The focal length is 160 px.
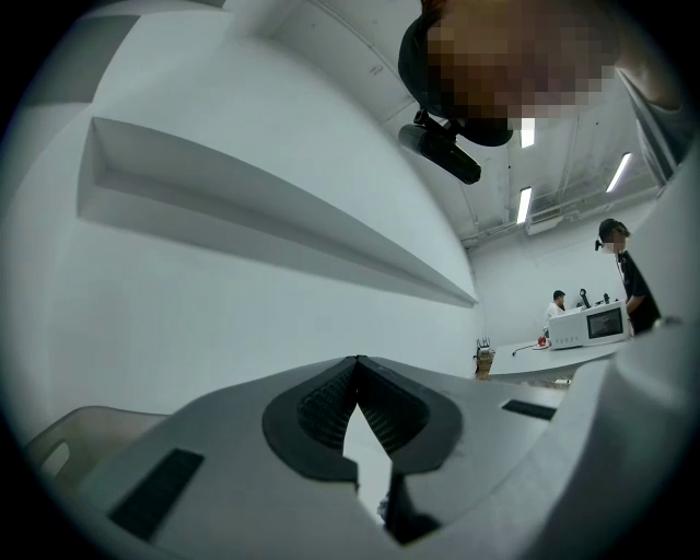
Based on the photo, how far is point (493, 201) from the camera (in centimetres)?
258.0

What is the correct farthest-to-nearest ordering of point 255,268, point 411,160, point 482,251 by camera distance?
point 482,251
point 411,160
point 255,268

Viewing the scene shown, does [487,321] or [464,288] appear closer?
[464,288]

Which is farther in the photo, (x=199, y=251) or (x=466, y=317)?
(x=466, y=317)

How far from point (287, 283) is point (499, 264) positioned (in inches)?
211.94

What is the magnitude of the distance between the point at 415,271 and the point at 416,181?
109.5cm

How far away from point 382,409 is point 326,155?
617 millimetres

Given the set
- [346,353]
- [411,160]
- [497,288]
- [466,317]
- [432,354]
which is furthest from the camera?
[497,288]

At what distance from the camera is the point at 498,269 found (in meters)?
3.72

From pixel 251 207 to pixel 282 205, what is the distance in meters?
0.09

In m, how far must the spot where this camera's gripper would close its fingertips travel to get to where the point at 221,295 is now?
0.36

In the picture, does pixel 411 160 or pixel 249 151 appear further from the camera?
pixel 411 160

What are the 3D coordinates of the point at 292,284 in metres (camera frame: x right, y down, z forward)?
(-0.168, 0.019, 0.447)

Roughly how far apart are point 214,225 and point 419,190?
1.64 m

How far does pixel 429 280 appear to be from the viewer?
1233 mm

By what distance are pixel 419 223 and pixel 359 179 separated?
0.60 m

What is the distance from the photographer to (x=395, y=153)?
4.091 feet

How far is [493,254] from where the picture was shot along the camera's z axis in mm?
3837

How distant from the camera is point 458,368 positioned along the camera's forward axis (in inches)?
60.43

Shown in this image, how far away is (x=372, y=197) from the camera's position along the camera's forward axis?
1.993 feet

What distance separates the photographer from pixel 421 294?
1121mm

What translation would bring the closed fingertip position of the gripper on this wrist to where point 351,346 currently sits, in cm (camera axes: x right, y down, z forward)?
(-1.1, 18.0, 43.3)

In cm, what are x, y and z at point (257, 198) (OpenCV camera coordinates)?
(-23.9, -20.2, 36.0)

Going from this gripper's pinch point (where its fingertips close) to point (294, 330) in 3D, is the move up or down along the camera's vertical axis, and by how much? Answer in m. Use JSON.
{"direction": "down", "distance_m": 0.087}

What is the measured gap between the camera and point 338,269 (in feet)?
1.95

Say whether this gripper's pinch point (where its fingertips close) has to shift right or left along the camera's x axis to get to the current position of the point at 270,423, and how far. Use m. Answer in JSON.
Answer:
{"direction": "left", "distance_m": 0.036}

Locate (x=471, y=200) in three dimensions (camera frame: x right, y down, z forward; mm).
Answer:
(2321, -1512, 2630)
